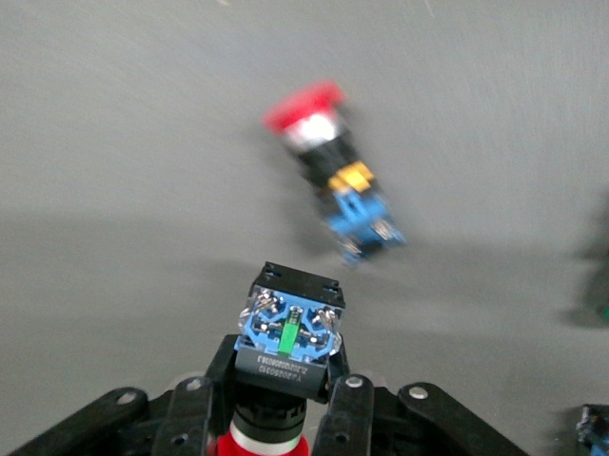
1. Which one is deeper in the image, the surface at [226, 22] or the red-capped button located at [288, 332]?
surface at [226, 22]
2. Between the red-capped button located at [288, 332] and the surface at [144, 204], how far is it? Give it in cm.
11.9
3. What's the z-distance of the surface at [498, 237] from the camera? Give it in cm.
20.0
